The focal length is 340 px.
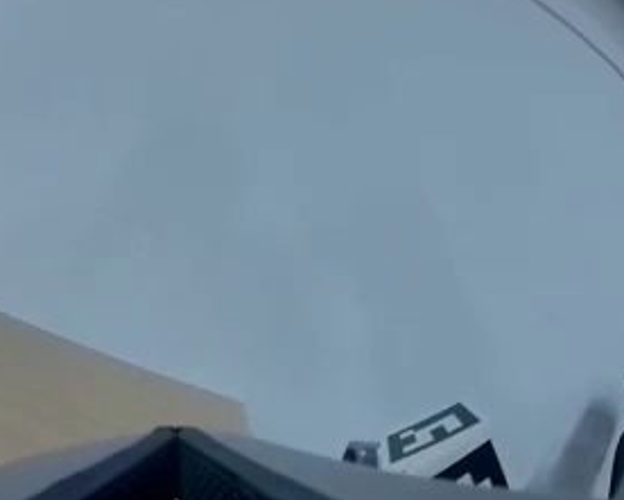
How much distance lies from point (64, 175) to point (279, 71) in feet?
1.74

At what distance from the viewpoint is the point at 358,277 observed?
785 mm

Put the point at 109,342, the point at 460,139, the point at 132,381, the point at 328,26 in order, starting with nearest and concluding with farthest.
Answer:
1. the point at 132,381
2. the point at 109,342
3. the point at 328,26
4. the point at 460,139

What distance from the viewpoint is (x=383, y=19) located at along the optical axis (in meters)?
0.80

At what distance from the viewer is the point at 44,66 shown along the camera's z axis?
55.4 centimetres

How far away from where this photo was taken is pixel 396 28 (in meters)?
0.81

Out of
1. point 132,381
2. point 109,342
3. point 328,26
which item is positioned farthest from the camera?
point 328,26

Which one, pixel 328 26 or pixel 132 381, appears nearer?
pixel 132 381

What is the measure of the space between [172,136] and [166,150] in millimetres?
33

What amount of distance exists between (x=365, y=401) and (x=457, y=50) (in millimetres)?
894

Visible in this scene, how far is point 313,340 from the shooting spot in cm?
75.9

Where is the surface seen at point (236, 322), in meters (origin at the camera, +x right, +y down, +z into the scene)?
(-0.154, 0.154, 0.706)

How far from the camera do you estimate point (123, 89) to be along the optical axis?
617mm

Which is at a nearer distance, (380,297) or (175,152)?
(175,152)

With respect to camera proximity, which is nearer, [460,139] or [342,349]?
[342,349]

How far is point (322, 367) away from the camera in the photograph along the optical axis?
768mm

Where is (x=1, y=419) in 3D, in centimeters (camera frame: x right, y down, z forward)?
(-35.9, 22.0, 26.9)

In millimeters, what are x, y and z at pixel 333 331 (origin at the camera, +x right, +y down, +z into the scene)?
(51, 177, 773)

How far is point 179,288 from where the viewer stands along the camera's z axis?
66.7 centimetres

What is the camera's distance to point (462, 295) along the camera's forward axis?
87.0cm

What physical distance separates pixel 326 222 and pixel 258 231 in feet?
0.49

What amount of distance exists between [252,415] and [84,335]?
0.42 m

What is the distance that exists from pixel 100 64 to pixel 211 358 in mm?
709
